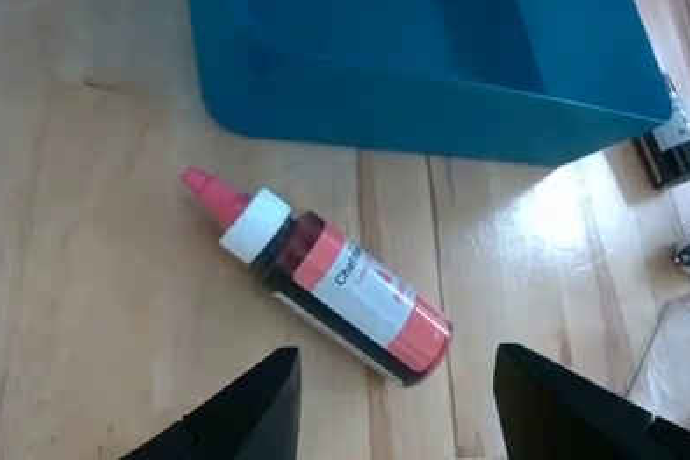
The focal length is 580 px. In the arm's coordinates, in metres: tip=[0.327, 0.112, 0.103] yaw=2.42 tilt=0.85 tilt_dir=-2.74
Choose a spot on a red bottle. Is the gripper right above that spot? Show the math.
Red bottle: at (322, 274)
Where the gripper would land: (244, 442)
Error right in the image ≈ 0.016 m
Error up in the image ≈ 0.056 m
Image right, in the arm's axes = (cos(yaw), sin(yaw)) = (cos(2.42), sin(2.42)) = (-0.751, 0.661)
Image up, in the arm's axes = (-sin(yaw), cos(yaw)) = (-0.661, -0.751)
Move = error right · image right + error up · image up = 0.016 · (-0.751, 0.661) + 0.056 · (-0.661, -0.751) = (-0.049, -0.031) m
Goal = tip + move = (0.327, 0.112) + (-0.049, -0.031) = (0.278, 0.081) m
Length of the move = √((-0.049)² + (-0.031)²) = 0.058 m
Lined up (within 0.02 m)? 0.058 ≥ 0.02, so no
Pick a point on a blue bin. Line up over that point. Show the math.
Blue bin: at (487, 64)
Where the gripper would land: (244, 442)
Error right in the image ≈ 0.136 m
Error up in the image ≈ 0.233 m
Image right, in the arm's axes = (cos(yaw), sin(yaw)) = (cos(2.42), sin(2.42)) = (-0.751, 0.661)
Image up, in the arm's axes = (-sin(yaw), cos(yaw)) = (-0.661, -0.751)
Move = error right · image right + error up · image up = 0.136 · (-0.751, 0.661) + 0.233 · (-0.661, -0.751) = (-0.256, -0.085) m
Goal = tip + move = (0.327, 0.112) + (-0.256, -0.085) = (0.071, 0.027) m
Length of the move = √((-0.256)² + (-0.085)²) = 0.270 m
Lined up already (within 0.02 m)? 0.270 ≥ 0.02, so no
